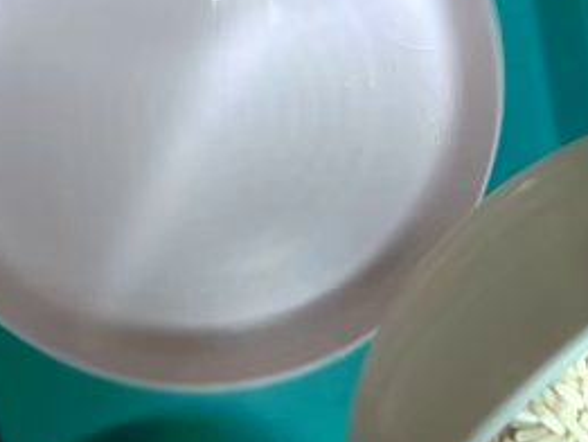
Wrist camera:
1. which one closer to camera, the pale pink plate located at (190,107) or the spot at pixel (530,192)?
Going with the spot at pixel (530,192).
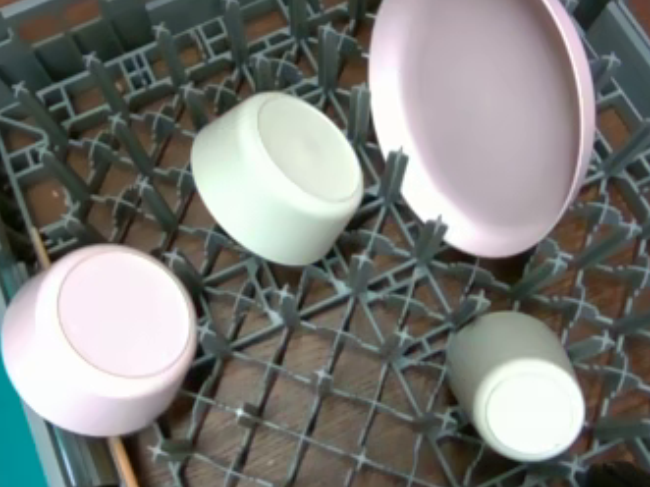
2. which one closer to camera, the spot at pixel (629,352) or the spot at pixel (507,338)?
Going with the spot at pixel (507,338).
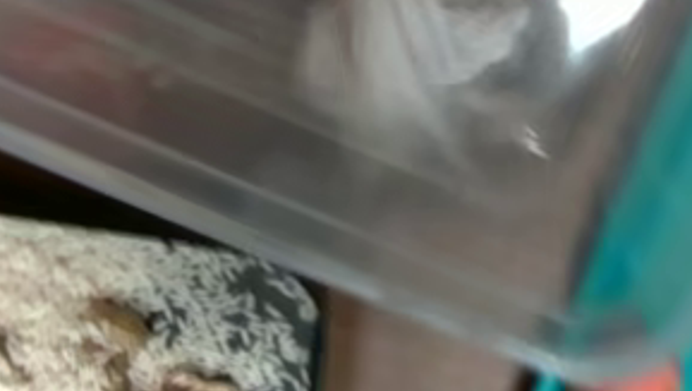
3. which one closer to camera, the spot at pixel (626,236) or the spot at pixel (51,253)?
Going with the spot at pixel (626,236).
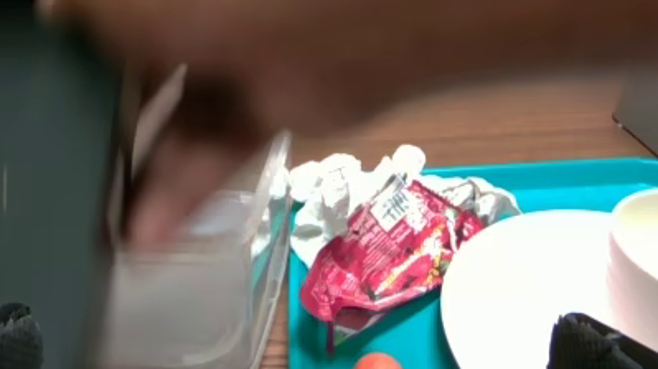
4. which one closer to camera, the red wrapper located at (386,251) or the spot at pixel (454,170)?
Going with the red wrapper located at (386,251).
